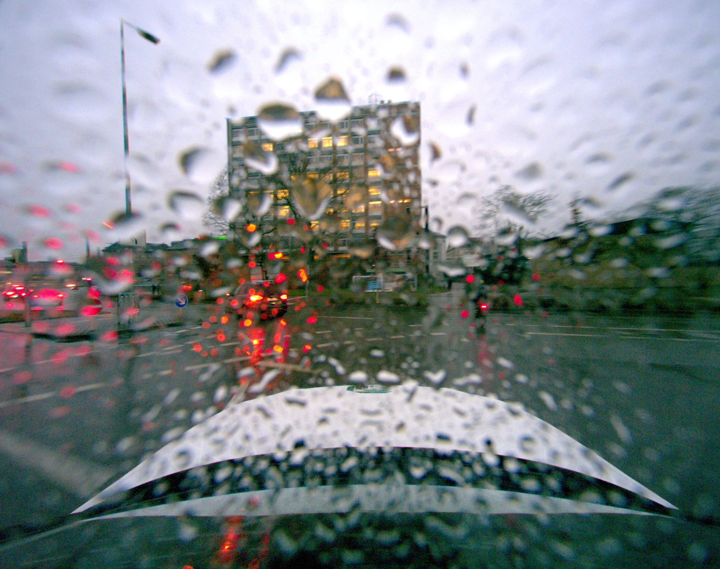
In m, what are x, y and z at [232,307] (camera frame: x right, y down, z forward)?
(-6.24, 1.13, 12.71)

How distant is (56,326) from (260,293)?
6210 millimetres

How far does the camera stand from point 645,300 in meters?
14.3

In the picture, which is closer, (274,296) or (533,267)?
(274,296)

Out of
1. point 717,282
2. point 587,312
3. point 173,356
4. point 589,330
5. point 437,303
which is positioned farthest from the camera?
point 717,282

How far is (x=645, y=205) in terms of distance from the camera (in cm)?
2046

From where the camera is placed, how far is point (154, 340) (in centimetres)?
1110

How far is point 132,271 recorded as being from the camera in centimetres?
3653

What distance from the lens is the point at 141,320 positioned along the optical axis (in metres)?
9.85

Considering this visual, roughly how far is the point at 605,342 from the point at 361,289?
23803 mm

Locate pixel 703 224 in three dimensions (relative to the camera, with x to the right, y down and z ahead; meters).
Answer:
(23.71, -4.04, 18.88)

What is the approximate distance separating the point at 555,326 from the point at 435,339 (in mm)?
5127

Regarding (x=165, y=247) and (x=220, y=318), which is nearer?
(x=165, y=247)

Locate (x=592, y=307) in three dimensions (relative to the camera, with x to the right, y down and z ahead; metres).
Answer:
(12.71, 1.35, 15.04)

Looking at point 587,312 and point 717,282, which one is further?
point 717,282

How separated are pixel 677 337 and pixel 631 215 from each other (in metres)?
18.9

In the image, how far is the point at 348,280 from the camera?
41.6 metres

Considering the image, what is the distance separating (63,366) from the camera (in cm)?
847

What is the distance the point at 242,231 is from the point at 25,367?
2190 cm

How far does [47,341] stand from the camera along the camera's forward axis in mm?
8337

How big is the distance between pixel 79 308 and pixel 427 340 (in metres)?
11.2

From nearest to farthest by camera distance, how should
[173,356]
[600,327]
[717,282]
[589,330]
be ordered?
1. [589,330]
2. [600,327]
3. [173,356]
4. [717,282]

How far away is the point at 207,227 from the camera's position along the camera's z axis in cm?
1206
